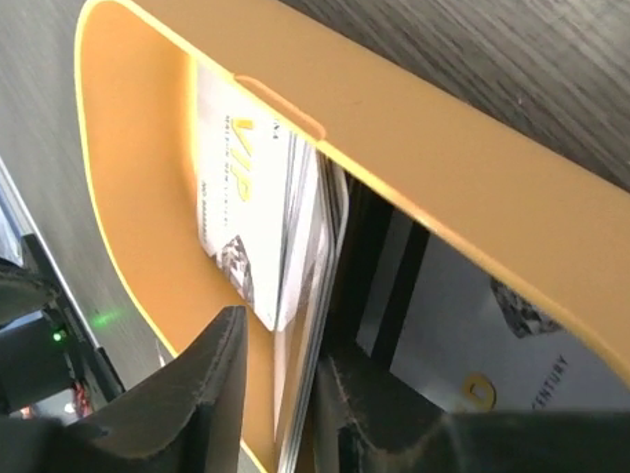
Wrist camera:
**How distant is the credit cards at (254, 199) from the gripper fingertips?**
3.7 centimeters

